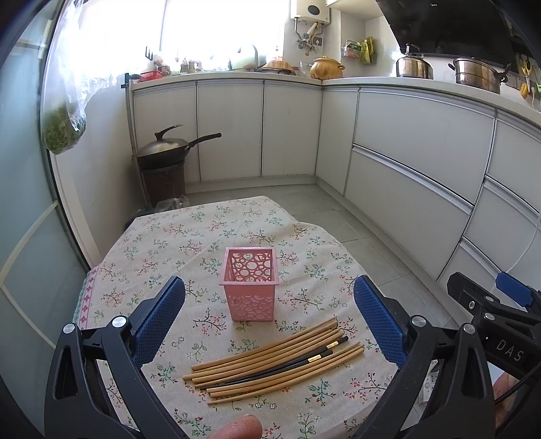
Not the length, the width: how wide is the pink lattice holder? 76 mm
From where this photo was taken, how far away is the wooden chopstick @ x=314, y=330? 297 mm
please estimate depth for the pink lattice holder 275 mm
